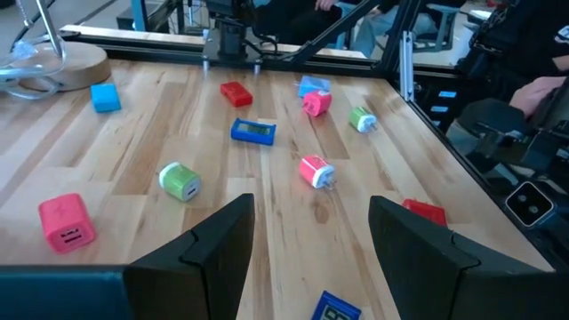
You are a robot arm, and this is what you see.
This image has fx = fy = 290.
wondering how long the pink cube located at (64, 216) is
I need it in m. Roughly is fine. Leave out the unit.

0.05

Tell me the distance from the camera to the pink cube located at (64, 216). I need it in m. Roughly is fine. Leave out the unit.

0.25

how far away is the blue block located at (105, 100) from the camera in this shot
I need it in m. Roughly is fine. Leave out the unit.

0.43

